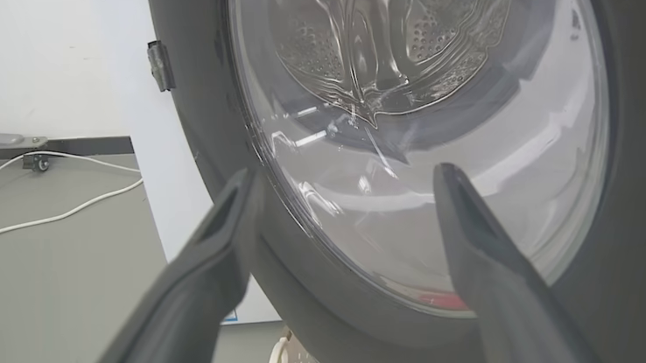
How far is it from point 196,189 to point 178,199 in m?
0.029

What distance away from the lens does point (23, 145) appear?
112.3 centimetres

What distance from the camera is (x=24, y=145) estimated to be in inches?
44.22

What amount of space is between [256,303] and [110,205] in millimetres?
519

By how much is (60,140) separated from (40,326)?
0.579m

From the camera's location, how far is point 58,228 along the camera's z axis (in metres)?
0.947

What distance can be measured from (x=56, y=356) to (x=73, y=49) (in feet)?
2.196

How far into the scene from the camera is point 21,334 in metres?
0.732

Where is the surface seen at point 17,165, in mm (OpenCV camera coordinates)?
(-773, -42, 1155)

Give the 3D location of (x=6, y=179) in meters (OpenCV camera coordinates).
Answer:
(-0.769, -0.006, 1.111)

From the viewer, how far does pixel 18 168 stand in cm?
114.8

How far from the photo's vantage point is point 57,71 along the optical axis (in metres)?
1.045

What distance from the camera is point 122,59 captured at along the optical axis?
0.441 meters

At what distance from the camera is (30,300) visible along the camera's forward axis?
2.594ft

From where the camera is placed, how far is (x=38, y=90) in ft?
3.532

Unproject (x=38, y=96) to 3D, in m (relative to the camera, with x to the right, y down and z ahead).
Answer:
(-0.686, -0.207, 1.085)
